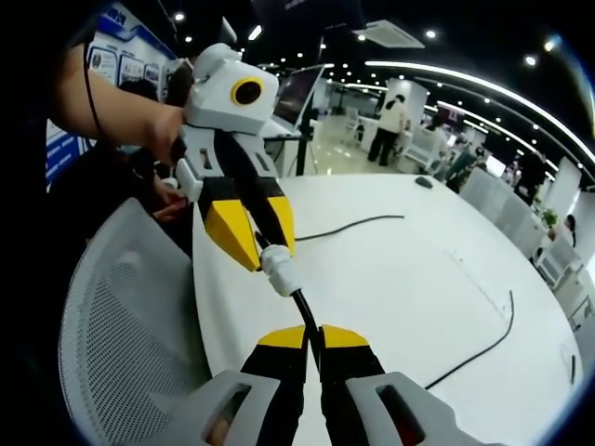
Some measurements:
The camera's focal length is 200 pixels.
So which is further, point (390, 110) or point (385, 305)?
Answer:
point (390, 110)
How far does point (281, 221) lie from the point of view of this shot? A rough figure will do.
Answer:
5 in
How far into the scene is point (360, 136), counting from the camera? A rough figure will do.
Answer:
163 in
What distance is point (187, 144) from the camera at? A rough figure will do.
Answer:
5 in
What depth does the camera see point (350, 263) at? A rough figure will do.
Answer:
15 in
